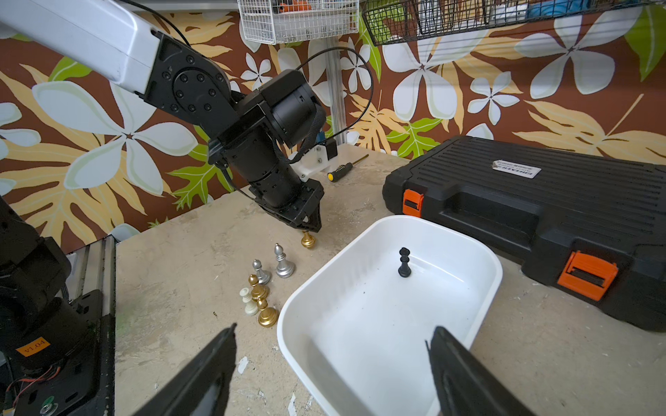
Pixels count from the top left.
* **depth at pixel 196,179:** 636 mm
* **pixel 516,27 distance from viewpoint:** 428 mm
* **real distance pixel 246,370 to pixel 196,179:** 515 mm
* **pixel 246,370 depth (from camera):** 272 mm
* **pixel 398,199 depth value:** 433 mm
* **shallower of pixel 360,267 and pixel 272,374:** pixel 272,374
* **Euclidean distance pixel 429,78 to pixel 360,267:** 497 mm
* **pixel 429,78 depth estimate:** 583 mm
